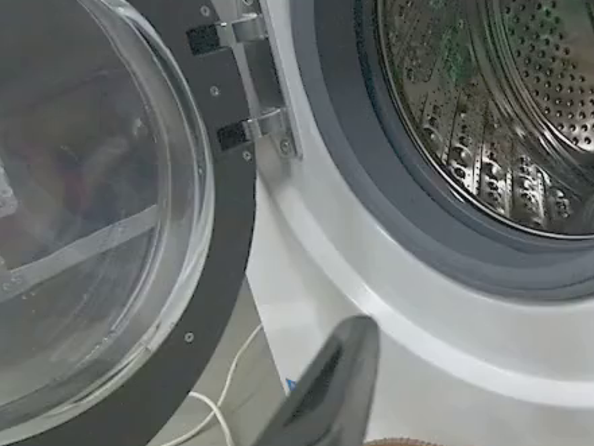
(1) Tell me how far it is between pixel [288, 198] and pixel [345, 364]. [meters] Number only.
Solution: 0.536
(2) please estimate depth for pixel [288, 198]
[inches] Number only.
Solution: 24.9
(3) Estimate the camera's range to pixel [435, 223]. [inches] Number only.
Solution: 21.5
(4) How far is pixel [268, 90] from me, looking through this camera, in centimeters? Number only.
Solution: 58.9
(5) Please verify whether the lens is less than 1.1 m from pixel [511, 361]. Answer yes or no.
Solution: Yes.
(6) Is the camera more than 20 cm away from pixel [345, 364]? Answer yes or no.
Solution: No.
